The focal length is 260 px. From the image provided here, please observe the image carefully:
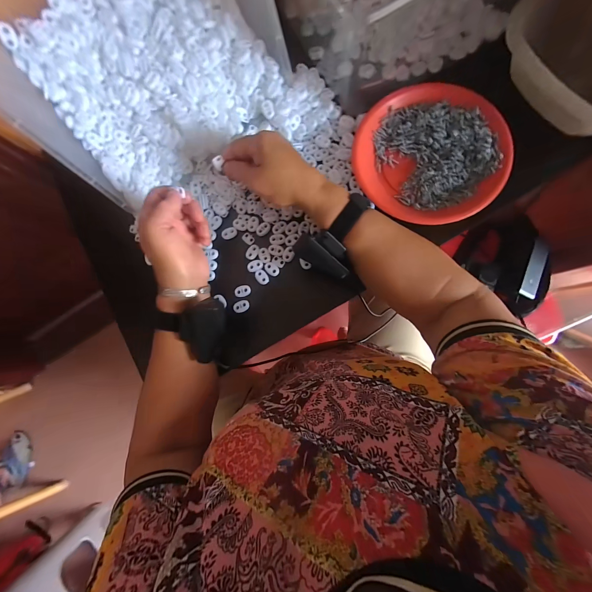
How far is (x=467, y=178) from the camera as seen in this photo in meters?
0.34

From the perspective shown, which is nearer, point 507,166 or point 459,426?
point 459,426

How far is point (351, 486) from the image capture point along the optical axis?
0.583ft

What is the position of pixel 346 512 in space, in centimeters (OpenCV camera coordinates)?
(3.3, 14.2, 17.0)

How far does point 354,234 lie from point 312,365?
0.19m

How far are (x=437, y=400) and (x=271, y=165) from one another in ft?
0.91

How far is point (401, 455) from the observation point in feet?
0.60

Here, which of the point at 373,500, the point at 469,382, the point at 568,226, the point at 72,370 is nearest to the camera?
the point at 373,500

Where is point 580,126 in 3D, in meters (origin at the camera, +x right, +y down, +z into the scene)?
(0.323, -0.192, 0.293)

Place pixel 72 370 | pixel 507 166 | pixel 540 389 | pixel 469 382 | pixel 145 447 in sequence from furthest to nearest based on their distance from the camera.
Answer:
1. pixel 72 370
2. pixel 507 166
3. pixel 145 447
4. pixel 469 382
5. pixel 540 389

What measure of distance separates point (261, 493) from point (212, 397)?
0.18 meters

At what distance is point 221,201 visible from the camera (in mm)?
381

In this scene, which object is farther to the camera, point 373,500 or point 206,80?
point 206,80

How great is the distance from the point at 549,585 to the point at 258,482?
164mm

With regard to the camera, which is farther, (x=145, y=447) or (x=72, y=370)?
(x=72, y=370)

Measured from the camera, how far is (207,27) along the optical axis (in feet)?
1.06

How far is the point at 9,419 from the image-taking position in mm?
1133

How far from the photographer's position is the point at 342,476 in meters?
0.18

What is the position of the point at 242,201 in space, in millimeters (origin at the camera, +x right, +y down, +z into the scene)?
(-78, -138, 378)

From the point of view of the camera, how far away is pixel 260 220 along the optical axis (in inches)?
14.83

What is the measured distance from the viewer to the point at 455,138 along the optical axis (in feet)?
1.12

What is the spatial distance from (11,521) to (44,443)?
27.7 cm

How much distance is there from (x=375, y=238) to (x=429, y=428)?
18.8 cm
